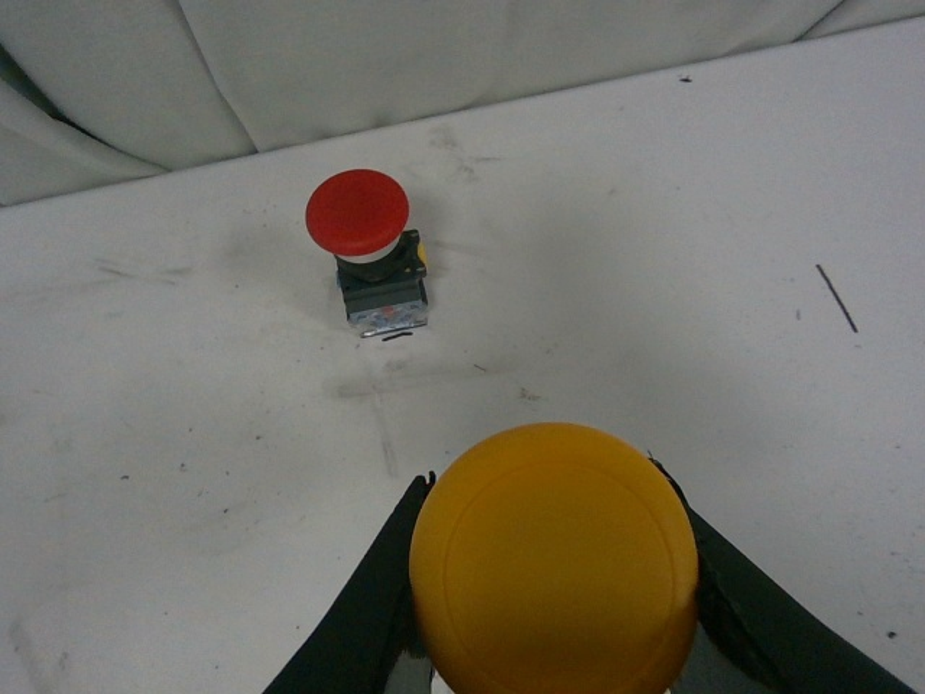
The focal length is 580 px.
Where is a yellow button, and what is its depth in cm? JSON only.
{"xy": [554, 553], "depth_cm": 7.1}
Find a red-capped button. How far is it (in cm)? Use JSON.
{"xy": [357, 210], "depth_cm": 21.4}
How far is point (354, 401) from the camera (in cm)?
26.2
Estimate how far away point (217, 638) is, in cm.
22.5
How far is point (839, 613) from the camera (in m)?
0.217
